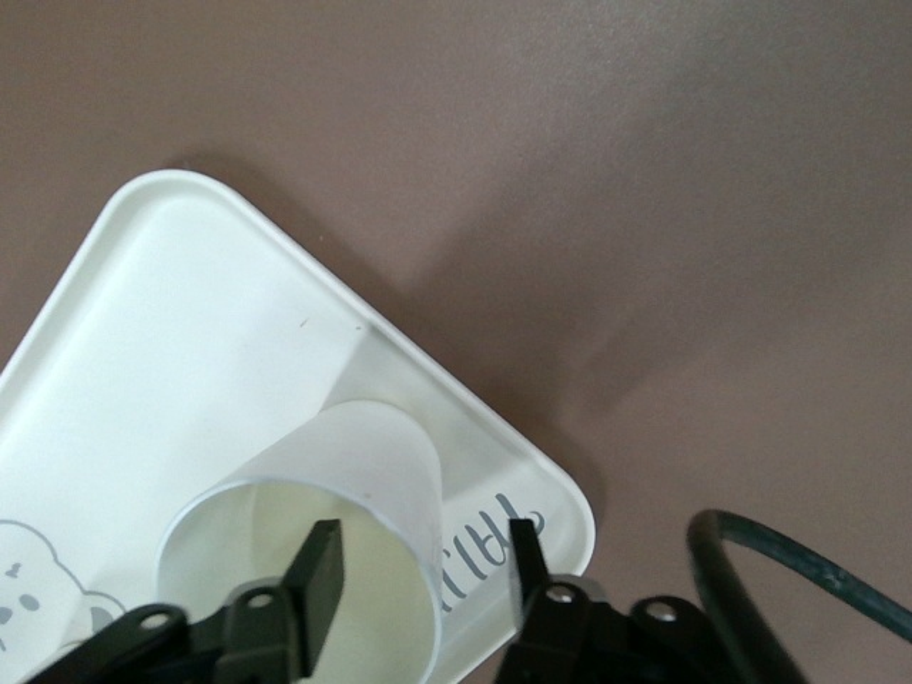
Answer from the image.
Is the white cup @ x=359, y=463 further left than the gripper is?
Yep
